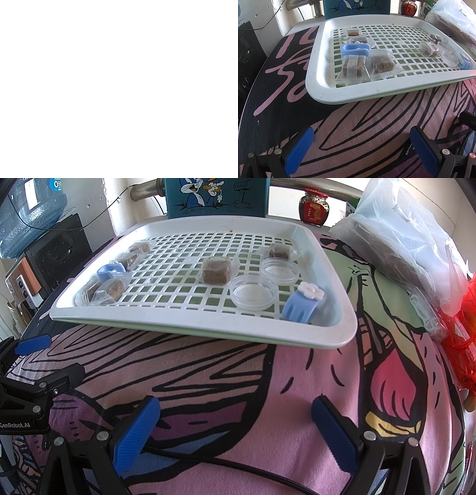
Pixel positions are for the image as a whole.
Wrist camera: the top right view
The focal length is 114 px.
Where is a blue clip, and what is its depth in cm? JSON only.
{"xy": [356, 49], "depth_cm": 14.5}
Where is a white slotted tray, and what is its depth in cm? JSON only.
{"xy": [315, 74], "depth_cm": 11.3}
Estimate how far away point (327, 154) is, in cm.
9.8
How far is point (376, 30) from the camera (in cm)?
23.9
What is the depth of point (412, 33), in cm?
24.0
